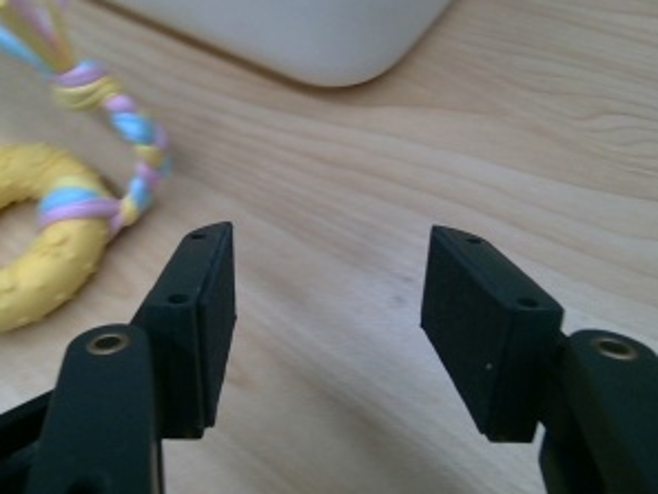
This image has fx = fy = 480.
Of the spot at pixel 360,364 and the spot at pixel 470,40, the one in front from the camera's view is the spot at pixel 360,364.
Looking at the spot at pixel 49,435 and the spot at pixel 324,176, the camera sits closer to the spot at pixel 49,435.
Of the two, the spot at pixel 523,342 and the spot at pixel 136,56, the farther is the spot at pixel 136,56.
